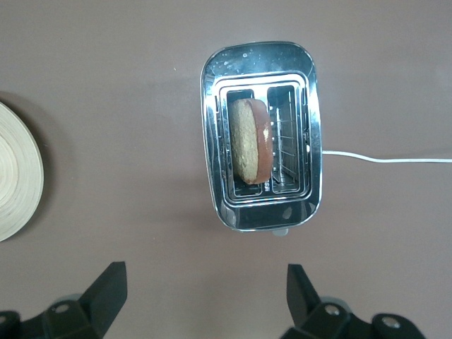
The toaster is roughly 0.154 m across.
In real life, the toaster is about 0.249 m long.
